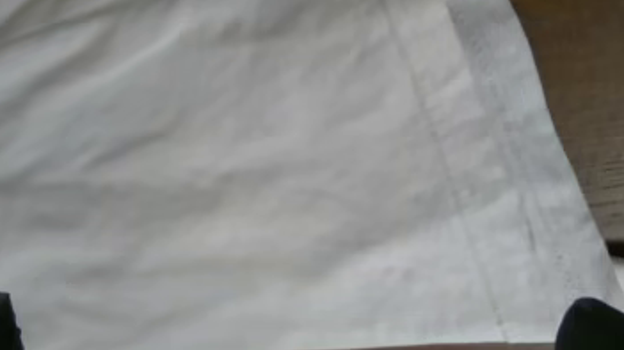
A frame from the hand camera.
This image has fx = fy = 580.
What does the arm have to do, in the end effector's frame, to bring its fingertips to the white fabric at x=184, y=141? Left by 46 mm, down by 43 mm, forward by 148 mm
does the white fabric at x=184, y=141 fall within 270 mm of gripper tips Yep
